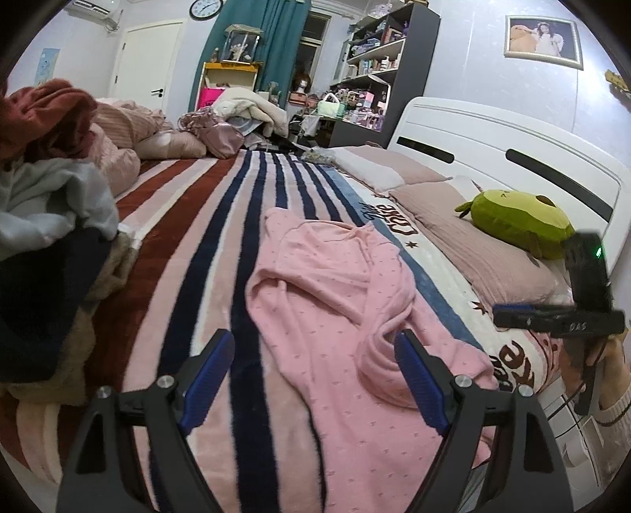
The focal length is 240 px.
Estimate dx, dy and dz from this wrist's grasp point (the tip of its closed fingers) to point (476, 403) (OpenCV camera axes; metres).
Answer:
(0.054, 0.010, -0.074)

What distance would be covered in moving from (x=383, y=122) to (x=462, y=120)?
24.94 inches

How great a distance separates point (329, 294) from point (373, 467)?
0.669ft

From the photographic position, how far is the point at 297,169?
39.02 inches

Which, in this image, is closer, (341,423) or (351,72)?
(341,423)

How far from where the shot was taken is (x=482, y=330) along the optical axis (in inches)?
13.29

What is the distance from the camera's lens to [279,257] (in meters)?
0.35

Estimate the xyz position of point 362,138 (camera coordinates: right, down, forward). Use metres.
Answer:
(0.321, -0.850, 1.421)

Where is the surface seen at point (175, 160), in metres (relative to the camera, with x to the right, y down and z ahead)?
(-0.543, -0.421, 0.771)

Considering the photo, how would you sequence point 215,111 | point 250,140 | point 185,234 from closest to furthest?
point 185,234, point 215,111, point 250,140

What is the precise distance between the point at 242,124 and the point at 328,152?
0.80m

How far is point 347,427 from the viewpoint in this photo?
17.1cm

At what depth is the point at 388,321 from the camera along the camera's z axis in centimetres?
26.0

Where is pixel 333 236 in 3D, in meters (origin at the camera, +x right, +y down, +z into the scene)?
(0.039, -0.061, 0.485)

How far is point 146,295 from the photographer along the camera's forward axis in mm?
242

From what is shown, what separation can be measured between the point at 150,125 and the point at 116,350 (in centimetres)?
79.9

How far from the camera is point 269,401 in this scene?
0.19 metres

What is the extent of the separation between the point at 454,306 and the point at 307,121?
6.371ft

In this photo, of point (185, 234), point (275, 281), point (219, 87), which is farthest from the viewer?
point (219, 87)

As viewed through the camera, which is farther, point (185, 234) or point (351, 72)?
point (351, 72)

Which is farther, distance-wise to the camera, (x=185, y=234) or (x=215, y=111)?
(x=215, y=111)

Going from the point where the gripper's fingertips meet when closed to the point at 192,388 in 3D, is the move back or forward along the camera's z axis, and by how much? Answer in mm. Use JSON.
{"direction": "back", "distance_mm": 63}

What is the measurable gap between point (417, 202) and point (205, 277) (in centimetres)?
70.4

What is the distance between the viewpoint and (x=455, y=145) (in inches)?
36.70

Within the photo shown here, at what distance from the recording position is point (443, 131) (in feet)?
3.29

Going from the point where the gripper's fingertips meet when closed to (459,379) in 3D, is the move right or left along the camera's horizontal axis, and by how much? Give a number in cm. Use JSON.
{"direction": "right", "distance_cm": 5.4}

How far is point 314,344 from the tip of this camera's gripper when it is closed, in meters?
0.12
